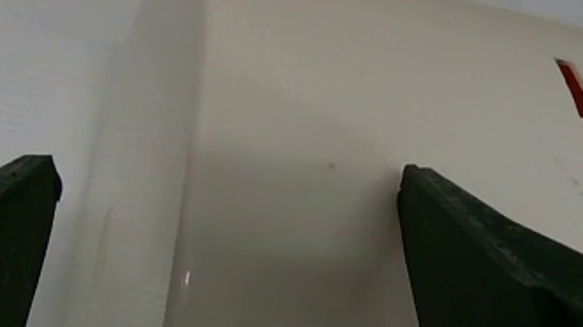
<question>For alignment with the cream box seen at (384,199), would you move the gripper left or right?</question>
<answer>right</answer>
